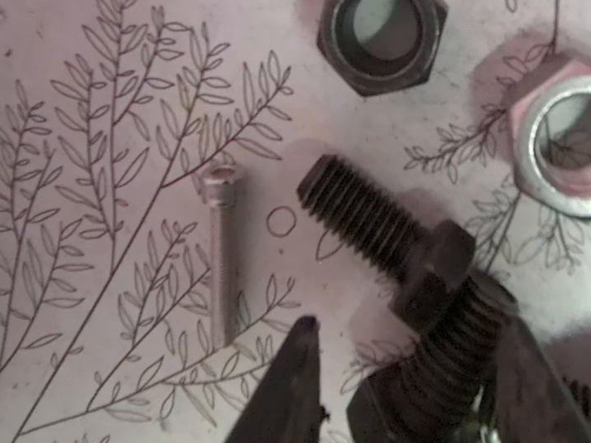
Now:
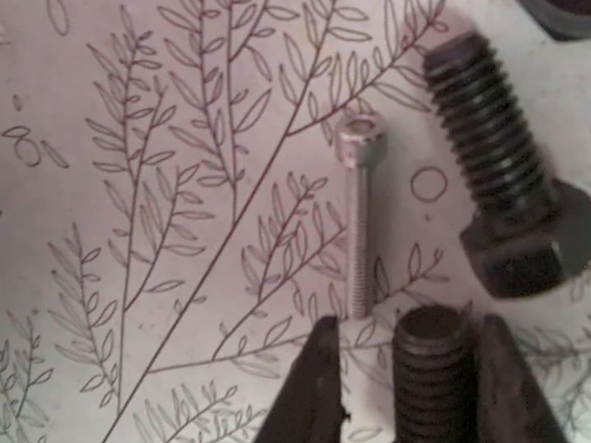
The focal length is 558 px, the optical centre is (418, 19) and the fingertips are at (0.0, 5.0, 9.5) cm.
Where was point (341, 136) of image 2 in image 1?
[205, 181]
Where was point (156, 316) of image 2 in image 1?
[32, 373]
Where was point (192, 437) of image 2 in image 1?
out of view
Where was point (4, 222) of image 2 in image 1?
out of view
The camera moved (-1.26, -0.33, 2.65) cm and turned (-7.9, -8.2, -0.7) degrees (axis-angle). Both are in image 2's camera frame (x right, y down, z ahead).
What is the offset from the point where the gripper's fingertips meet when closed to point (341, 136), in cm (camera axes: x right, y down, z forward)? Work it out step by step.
Same point in image 1: (205, 181)
Lens distortion: small
With the camera's turn undone = (205, 181) rotated by (7.9, 8.2, 0.7) degrees = (296, 93)
Disparity in x = 296 - 341 = -45 px
Pixels from centre = 296 - 418 = -122 px
Depth = (focal length × move right - pixels from centre × move ahead) / disparity = (558 × (-1.26) - (-122) × 2.65) / (-45) = (-703.08 - (-323.3)) / (-45) = -379.78 / (-45) = 8.4 cm
Right of the camera ≈ -1.2 cm
Down from the camera ≈ 1.6 cm
Offset = (right, down, depth) - fingertips = (-1.2, 1.6, 8.4) - (0.0, 5.0, 9.5) = (-1.2, -3.4, -1.1) cm
Between the fingers? no
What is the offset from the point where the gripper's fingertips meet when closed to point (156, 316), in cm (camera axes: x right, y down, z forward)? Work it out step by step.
Same point in image 1: (32, 373)
Lens distortion: small
With the camera's turn undone = (32, 373) rotated by (7.9, 8.2, 0.7) degrees = (158, 247)
Disparity in y = 247 - 316 = -69 px
Pixels from centre = 247 - 19 = 228 px
Depth = (focal length × move down - pixels from centre × move ahead) / disparity = (558 × (-0.33) - 228 × 2.65) / (-69) = (-184.14 - 604.2) / (-69) = -788.34 / (-69) = 11.4 cm
Right of the camera ≈ -5.3 cm
Down from the camera ≈ 5.7 cm
Offset = (right, down, depth) - fingertips = (-5.3, 5.7, 11.4) - (0.0, 5.0, 9.5) = (-5.3, 0.7, 1.9) cm
Between the fingers? no
